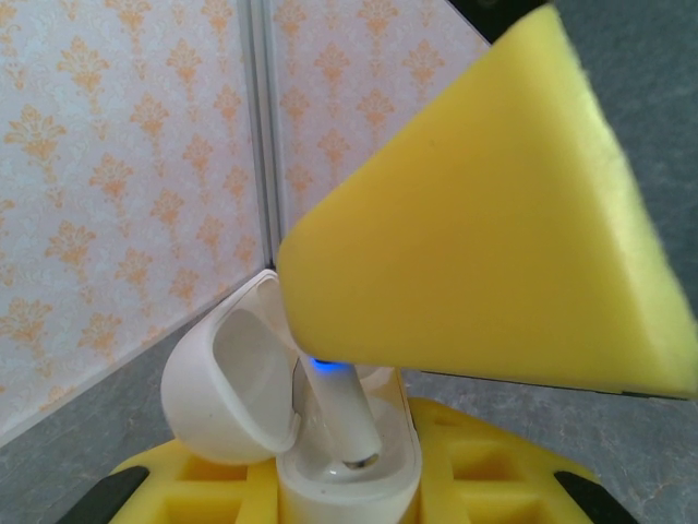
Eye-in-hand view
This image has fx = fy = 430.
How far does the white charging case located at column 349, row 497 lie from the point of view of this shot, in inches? 2.1 in
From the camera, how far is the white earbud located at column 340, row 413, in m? 0.063 m
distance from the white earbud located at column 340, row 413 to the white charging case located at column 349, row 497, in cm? 1.2 cm
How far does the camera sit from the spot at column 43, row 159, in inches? 17.8 in
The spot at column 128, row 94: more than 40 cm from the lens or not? Yes
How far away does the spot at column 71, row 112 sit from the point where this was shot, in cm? 46.6 cm
